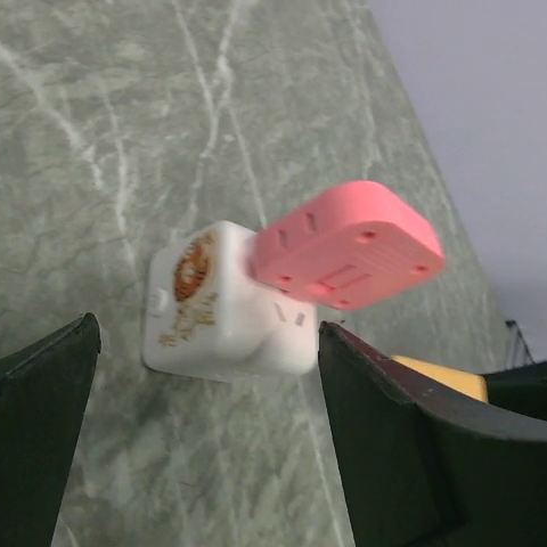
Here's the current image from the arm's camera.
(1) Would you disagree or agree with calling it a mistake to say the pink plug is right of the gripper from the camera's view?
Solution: disagree
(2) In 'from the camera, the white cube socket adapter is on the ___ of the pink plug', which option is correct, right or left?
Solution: left
